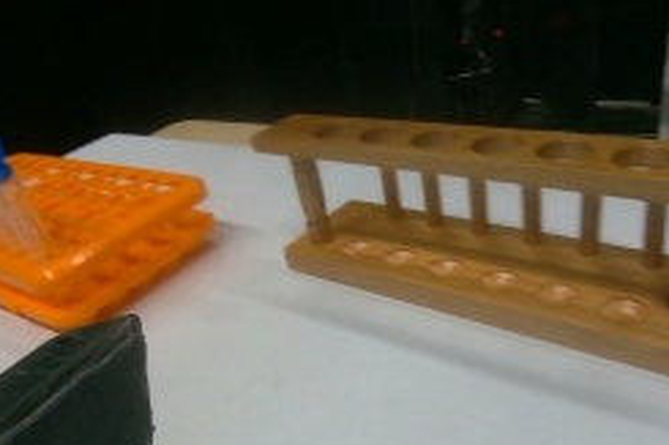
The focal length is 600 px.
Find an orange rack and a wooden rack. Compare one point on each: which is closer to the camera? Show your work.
Orange rack: pixel (124, 225), depth: about 34.4 cm
Wooden rack: pixel (643, 307), depth: about 25.9 cm
Compare the depths: 25.9 < 34.4
Answer: wooden rack
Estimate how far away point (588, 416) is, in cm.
23.4
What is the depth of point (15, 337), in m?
0.359
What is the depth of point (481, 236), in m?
0.328
